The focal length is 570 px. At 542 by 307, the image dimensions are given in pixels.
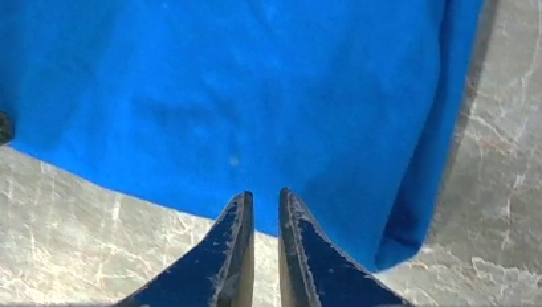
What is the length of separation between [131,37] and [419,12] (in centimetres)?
10.7

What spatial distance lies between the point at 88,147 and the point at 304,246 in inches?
5.84

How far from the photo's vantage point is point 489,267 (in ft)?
0.59

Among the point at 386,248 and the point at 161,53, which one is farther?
the point at 161,53

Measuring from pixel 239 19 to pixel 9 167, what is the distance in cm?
14.2

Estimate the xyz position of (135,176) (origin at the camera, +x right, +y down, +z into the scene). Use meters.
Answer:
(-0.052, 0.009, 0.219)

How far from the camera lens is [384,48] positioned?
174 millimetres

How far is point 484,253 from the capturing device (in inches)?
7.05

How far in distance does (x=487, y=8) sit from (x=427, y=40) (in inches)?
0.87

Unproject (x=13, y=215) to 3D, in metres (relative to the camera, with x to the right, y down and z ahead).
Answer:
(-0.120, 0.029, 0.269)

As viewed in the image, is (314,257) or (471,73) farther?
(471,73)

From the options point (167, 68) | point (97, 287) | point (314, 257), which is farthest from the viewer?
point (97, 287)

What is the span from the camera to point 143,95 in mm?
213

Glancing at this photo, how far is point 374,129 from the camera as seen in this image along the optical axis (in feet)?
0.58

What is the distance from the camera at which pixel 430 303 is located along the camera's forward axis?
188mm

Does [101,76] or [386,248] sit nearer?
[386,248]

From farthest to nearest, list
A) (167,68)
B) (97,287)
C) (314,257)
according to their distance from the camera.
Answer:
1. (97,287)
2. (167,68)
3. (314,257)

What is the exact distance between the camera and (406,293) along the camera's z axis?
0.19 meters

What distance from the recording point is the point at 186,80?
0.20 m

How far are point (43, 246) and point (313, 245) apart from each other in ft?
0.64

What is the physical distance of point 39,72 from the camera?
0.780 ft

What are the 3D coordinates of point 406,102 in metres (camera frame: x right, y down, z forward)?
(0.041, -0.015, 0.173)

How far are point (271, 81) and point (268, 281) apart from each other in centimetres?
7.5
